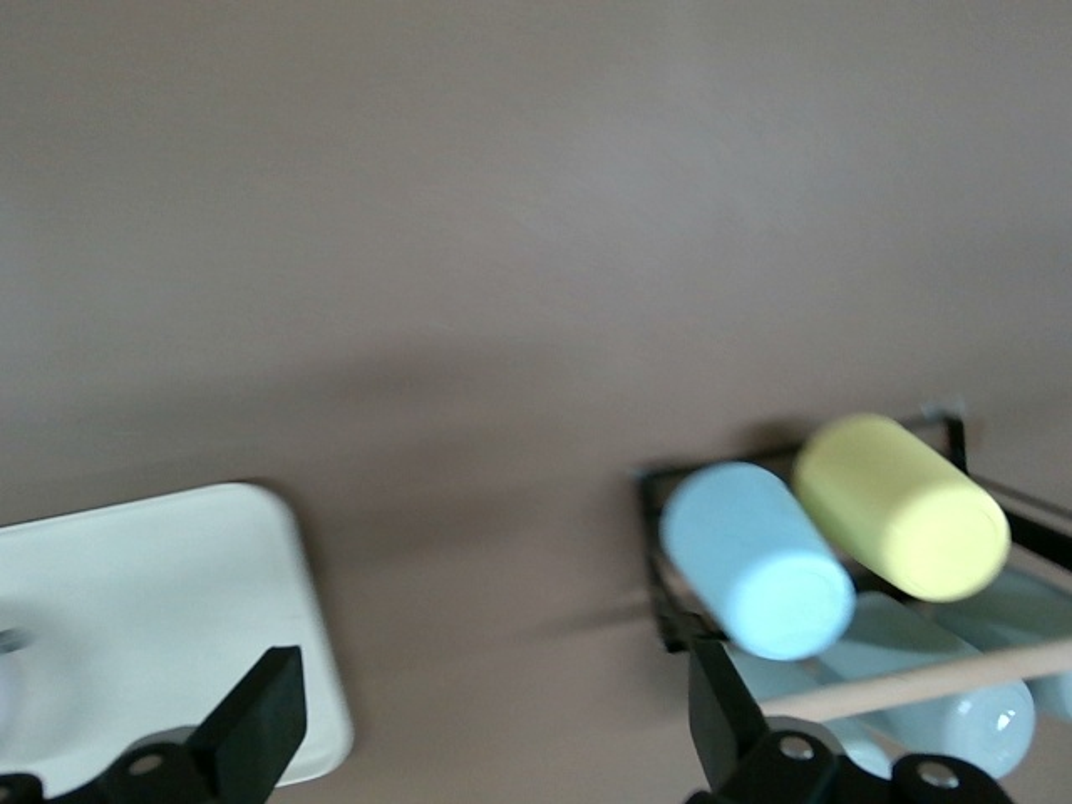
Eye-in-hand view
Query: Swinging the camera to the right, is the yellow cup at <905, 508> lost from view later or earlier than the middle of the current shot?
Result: later
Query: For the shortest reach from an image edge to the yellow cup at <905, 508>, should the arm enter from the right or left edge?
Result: right
